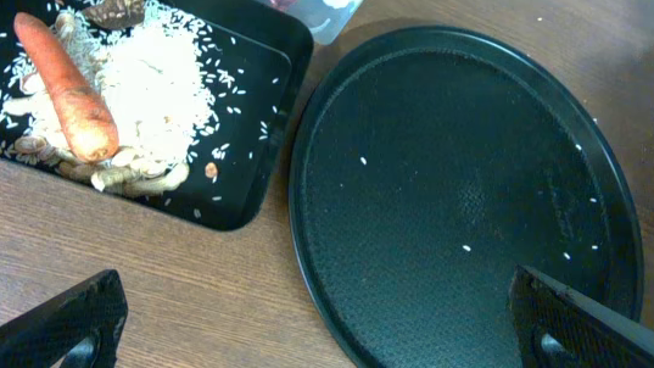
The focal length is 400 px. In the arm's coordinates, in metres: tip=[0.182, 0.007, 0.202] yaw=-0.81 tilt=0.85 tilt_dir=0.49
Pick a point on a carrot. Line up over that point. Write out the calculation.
Carrot: at (67, 88)
Going straight down, the gripper lands at: (233, 291)
Error right in the picture ~ -0.123 m
Error up in the picture ~ 0.127 m
Picture right, in the arm's axes = (cos(yaw), sin(yaw)) = (cos(-0.81), sin(-0.81)) = (0.689, -0.724)
Picture up, in the arm's axes = (-sin(yaw), cos(yaw)) = (0.724, 0.689)
Move = error right * picture right + error up * picture up = -0.123 * (0.689, -0.724) + 0.127 * (0.724, 0.689) = (0.007, 0.177) m
Target = tip + move = (0.182, 0.007) + (0.007, 0.177) = (0.189, 0.184) m
Distance to move = sqrt(0.007**2 + 0.177**2) = 0.177 m
Lined up already (within 0.02 m)? 0.177 >= 0.02, so no
